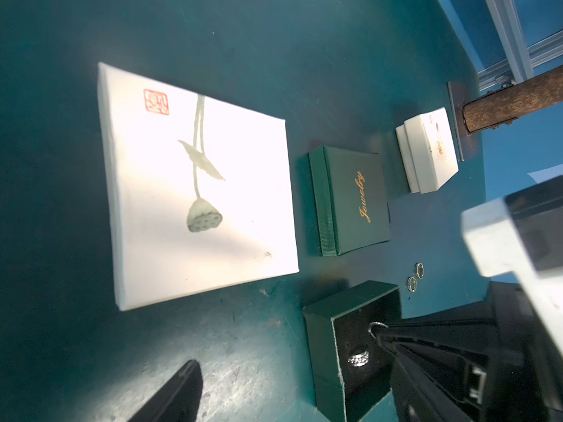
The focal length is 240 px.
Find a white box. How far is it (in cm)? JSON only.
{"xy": [190, 245], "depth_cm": 10.3}
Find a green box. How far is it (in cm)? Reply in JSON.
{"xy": [347, 173], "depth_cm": 20.0}
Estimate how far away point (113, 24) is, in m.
0.119
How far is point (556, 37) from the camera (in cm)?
51.1
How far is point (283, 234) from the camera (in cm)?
13.5
